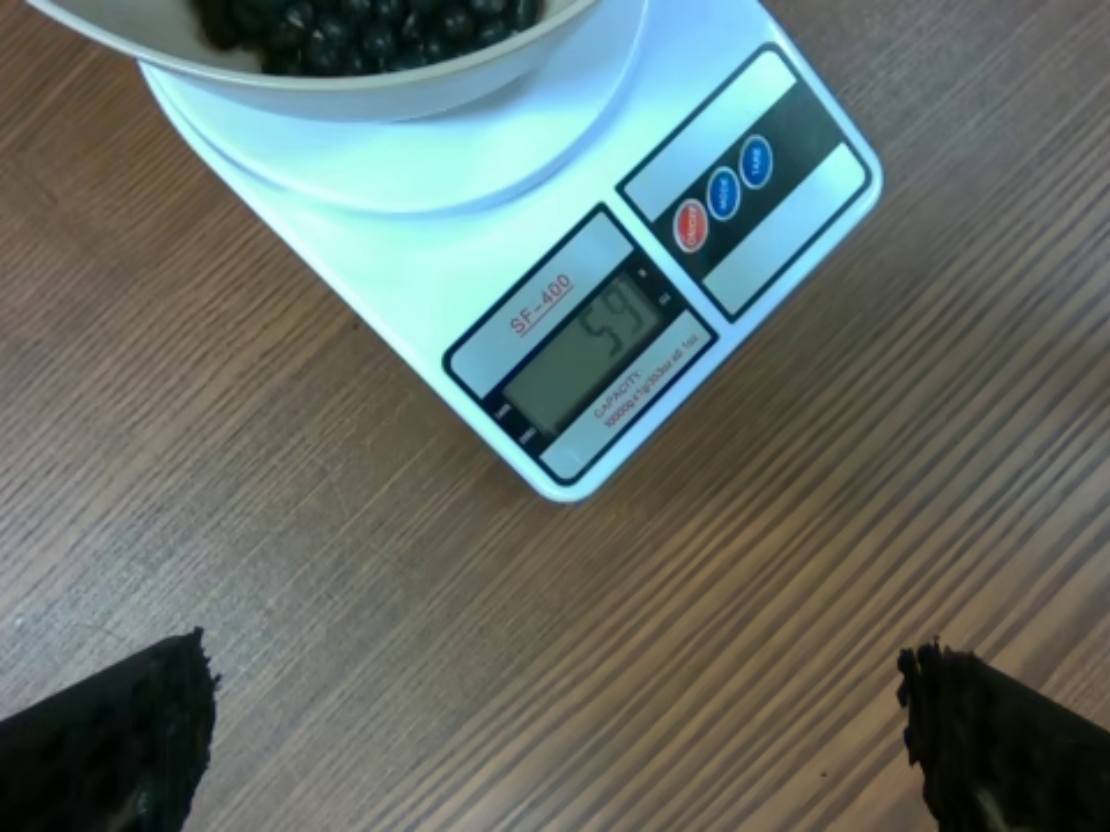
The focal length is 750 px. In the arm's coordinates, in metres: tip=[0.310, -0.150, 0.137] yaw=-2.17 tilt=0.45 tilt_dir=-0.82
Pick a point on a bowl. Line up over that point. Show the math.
Bowl: at (496, 65)
Where the gripper would land: (526, 511)
Offset right in the image ≈ -0.011 m
Offset up in the image ≈ 0.099 m
Image right, in the arm's axes = (cos(yaw), sin(yaw)) = (cos(-2.17), sin(-2.17)) = (-0.564, -0.826)
Image up, in the arm's axes = (-sin(yaw), cos(yaw)) = (0.826, -0.564)
Move = offset right · image right + offset up · image up = -0.011 · (-0.564, -0.826) + 0.099 · (0.826, -0.564) = (0.088, -0.047) m
Target = tip + move = (0.310, -0.150) + (0.088, -0.047) = (0.398, -0.197) m
Length of the move = √(0.088² + (-0.047)²) = 0.100 m
Lined up already (within 0.02 m)? 0.100 ≥ 0.02, so no
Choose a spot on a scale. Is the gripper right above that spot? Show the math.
Scale: at (563, 232)
Where the gripper would land: (526, 511)
Offset right in the image ≈ 0.010 m
Offset up in the image ≈ 0.085 m
Image right, in the arm's axes = (cos(yaw), sin(yaw)) = (cos(-2.17), sin(-2.17)) = (-0.564, -0.826)
Image up, in the arm's axes = (-sin(yaw), cos(yaw)) = (0.826, -0.564)
Move = offset right · image right + offset up · image up = 0.010 · (-0.564, -0.826) + 0.085 · (0.826, -0.564) = (0.065, -0.056) m
Target = tip + move = (0.310, -0.150) + (0.065, -0.056) = (0.375, -0.206) m
Length of the move = √(0.065² + (-0.056)²) = 0.086 m
Lined up (within 0.02 m)? 0.086 ≥ 0.02, so no
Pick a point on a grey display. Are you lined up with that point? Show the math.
Grey display: at (593, 345)
Where the gripper would land: (526, 511)
Offset right in the image ≈ 0.019 m
Offset up in the image ≈ 0.053 m
Image right, in the arm's axes = (cos(yaw), sin(yaw)) = (cos(-2.17), sin(-2.17)) = (-0.564, -0.826)
Image up, in the arm's axes = (-sin(yaw), cos(yaw)) = (0.826, -0.564)
Move = offset right · image right + offset up · image up = 0.019 · (-0.564, -0.826) + 0.053 · (0.826, -0.564) = (0.033, -0.046) m
Target = tip + move = (0.310, -0.150) + (0.033, -0.046) = (0.343, -0.196) m
Length of the move = √(0.033² + (-0.046)²) = 0.057 m
Lined up (within 0.02 m)? 0.057 ≥ 0.02, so no
